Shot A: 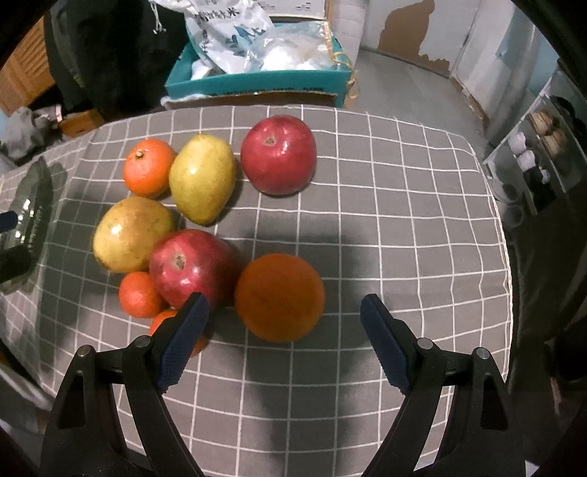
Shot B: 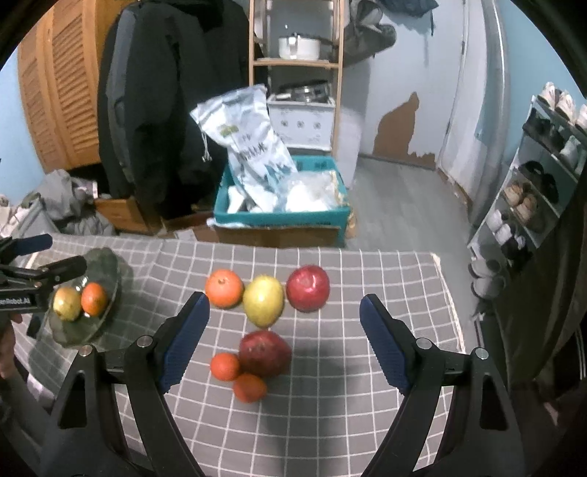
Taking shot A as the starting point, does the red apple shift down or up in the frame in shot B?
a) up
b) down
b) down
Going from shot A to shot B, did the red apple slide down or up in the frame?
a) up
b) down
b) down
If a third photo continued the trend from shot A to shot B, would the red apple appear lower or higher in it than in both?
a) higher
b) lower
b) lower
